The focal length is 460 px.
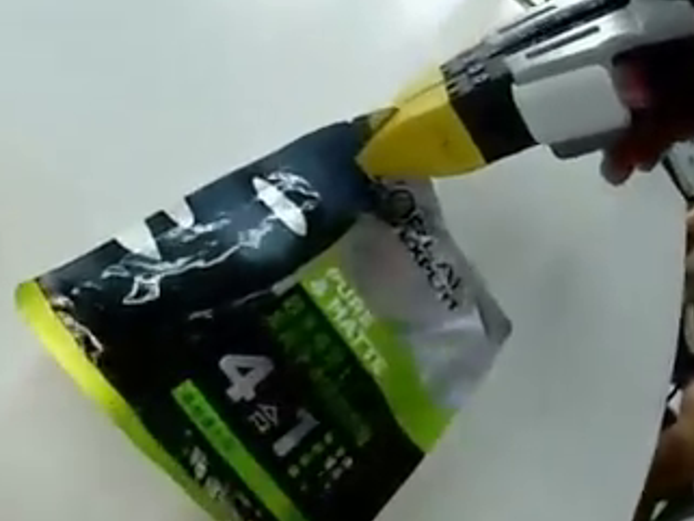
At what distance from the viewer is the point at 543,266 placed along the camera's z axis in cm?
22.7

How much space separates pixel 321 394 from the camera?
12.9 centimetres

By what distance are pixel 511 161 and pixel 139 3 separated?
222mm

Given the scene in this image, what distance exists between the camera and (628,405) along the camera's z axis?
220 mm

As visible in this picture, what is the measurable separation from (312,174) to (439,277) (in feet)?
0.205

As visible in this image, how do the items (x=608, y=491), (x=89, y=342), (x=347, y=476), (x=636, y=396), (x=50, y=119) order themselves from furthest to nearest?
(x=636, y=396) > (x=608, y=491) > (x=50, y=119) > (x=347, y=476) > (x=89, y=342)

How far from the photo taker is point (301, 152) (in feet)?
0.524

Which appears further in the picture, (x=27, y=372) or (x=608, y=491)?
(x=608, y=491)

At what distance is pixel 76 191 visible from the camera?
138 mm

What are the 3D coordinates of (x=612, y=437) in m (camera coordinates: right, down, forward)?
(0.148, 0.086, 0.203)

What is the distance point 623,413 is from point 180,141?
261 mm

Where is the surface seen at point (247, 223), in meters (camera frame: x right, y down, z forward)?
(-0.030, -0.012, 0.137)

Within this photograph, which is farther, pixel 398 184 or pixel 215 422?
pixel 398 184

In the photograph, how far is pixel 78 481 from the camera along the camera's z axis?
100mm

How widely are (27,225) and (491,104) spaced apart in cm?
15.2

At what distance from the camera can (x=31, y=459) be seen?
0.316 ft

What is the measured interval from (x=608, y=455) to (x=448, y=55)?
261mm

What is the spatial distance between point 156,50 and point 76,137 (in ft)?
0.207

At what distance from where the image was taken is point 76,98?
155mm

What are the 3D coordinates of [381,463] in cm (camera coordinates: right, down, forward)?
(1.2, 6.3, 13.4)

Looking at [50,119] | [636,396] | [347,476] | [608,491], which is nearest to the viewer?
[347,476]

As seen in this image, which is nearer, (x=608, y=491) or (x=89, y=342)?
(x=89, y=342)

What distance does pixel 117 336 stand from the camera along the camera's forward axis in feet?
0.334
